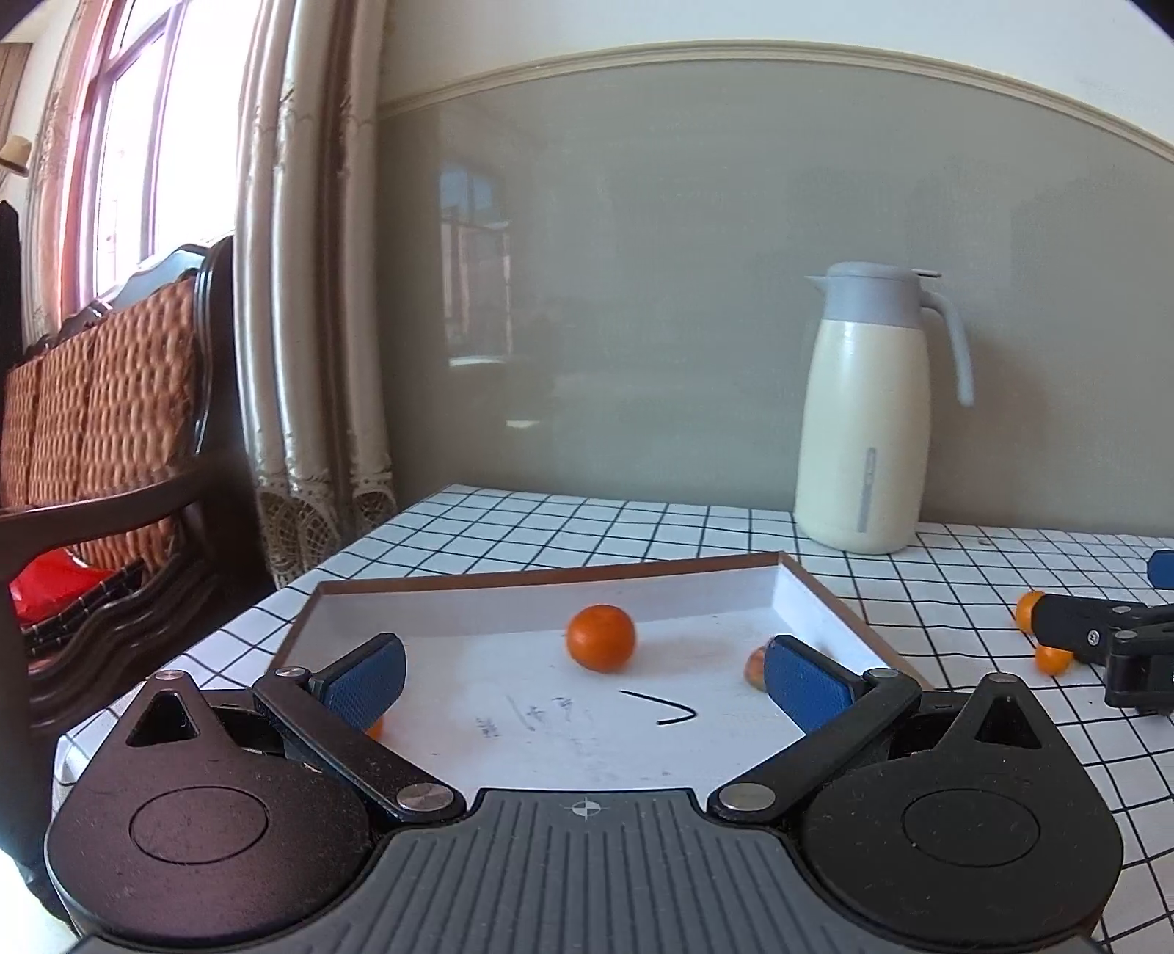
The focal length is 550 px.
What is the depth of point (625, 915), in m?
0.042
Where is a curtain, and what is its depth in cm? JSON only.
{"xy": [309, 294], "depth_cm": 58.3}
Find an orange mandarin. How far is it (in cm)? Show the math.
Pixel: (600, 637)
Edges: (565, 639), (637, 639)
Apparent size = 637 - 565 = 72 px
Real size ~ 4.3 cm
Depth = focal length * real size / apparent size = 550 * 4.3 / 72 = 32.8 cm
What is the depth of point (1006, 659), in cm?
30.1
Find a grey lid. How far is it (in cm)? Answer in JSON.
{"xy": [871, 293], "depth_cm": 42.1}
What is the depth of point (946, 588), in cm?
40.9
